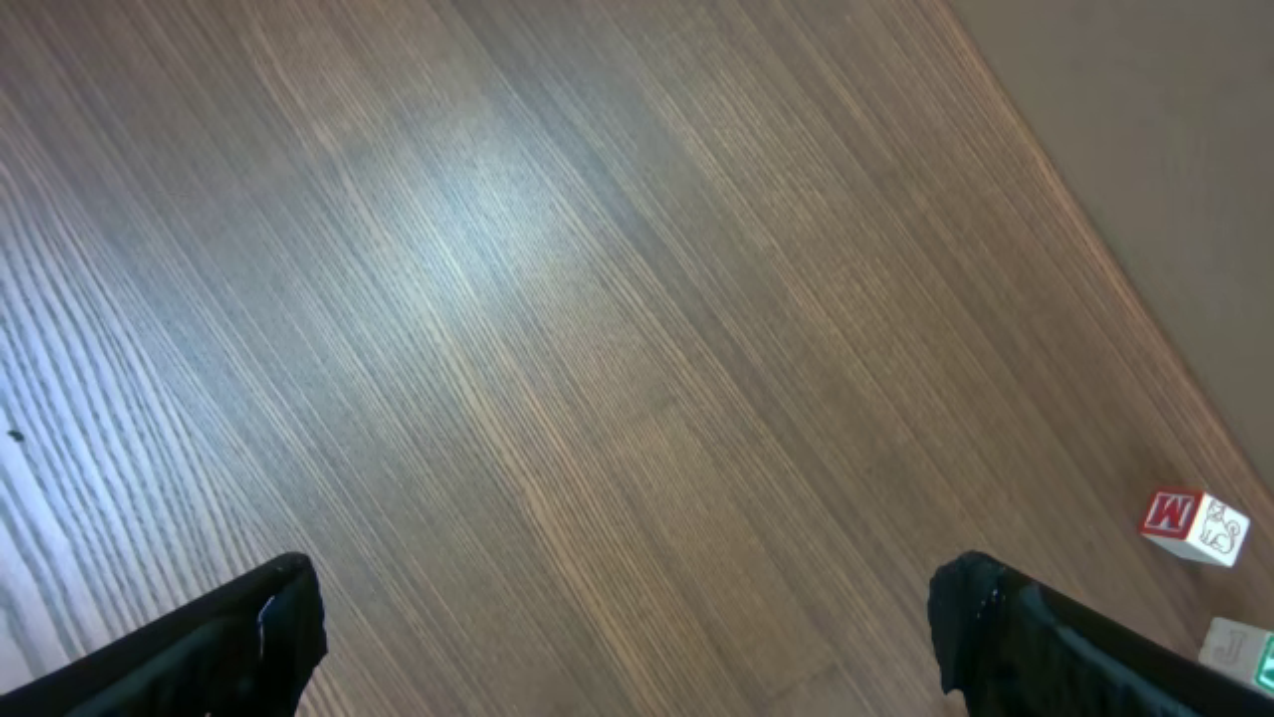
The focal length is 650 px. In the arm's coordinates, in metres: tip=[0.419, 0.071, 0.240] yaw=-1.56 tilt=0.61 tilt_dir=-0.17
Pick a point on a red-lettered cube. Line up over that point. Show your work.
Red-lettered cube: at (1195, 522)
Where the gripper would land: (575, 492)
Error right in the picture: about 0.334 m
Error up in the picture: about -0.015 m
Picture right, in the arm's axes = (cos(yaw), sin(yaw)) = (cos(-1.56), sin(-1.56)) = (0.011, -1.000)
Picture up, in the arm's axes = (-sin(yaw), cos(yaw)) = (1.000, 0.011)
Move = error right * picture right + error up * picture up = 0.334 * (0.011, -1.000) + (-0.015) * (1.000, 0.011) = (-0.011, -0.334) m
New position = tip + move = (0.419, 0.071) + (-0.011, -0.334) = (0.408, -0.263) m
Length of the move = sqrt((-0.011)^2 + (-0.334)^2) = 0.334 m
Lined up already (within 0.02 m)? 0.334 >= 0.02, so no
